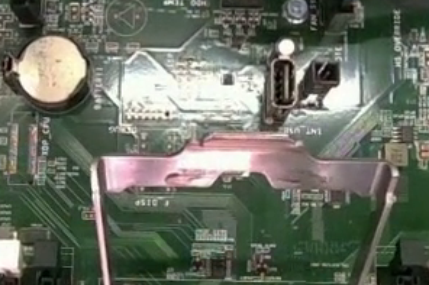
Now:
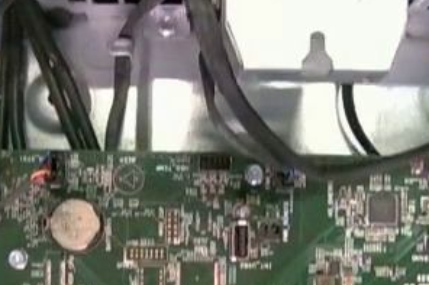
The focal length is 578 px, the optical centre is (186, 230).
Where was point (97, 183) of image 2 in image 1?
[84, 21]
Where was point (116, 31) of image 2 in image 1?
out of view
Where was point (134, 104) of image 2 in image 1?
out of view
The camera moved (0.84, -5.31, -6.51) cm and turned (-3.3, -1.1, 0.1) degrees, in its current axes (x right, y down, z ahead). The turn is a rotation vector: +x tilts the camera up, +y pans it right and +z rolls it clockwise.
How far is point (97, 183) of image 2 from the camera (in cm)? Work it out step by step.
Match in image 1: (84, 21)
Lens distortion: small
Without the rotation = (84, 21) rotated by (3.3, 1.1, -0.1) degrees = (93, -17)
Disparity in y = -17 - 183 = -200 px
Pixels from centre = -17 - 230 = -247 px
Depth = (focal length · move down - pixels from centre · move ahead) / disparity = (578 · (-5.31) - (-247) · (-6.51)) / (-200) = (-3069.18 - 1607.97) / (-200) = -4677.15 / (-200) = 23.4 cm
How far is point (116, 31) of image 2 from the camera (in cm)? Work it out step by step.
Match in image 1: out of view, so can't triangulate
Depth by eye ≈ 25.1 cm
